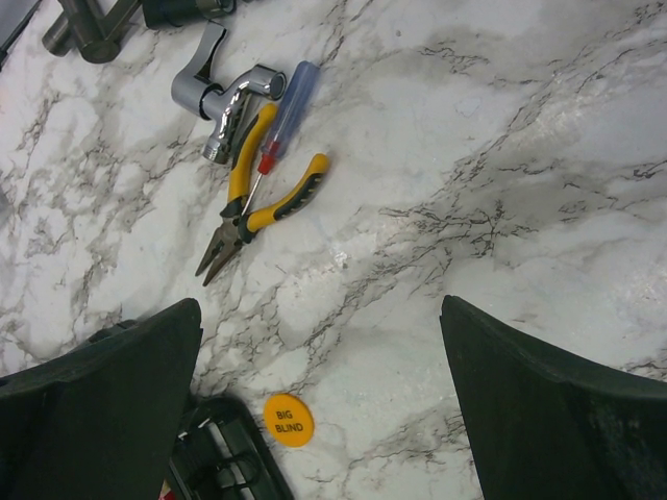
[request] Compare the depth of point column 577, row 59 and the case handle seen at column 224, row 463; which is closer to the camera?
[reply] Point column 577, row 59.
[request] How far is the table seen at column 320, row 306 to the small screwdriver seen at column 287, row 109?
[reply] Roughly 14.7 cm.
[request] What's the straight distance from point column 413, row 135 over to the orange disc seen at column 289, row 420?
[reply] Roughly 25.2 cm.
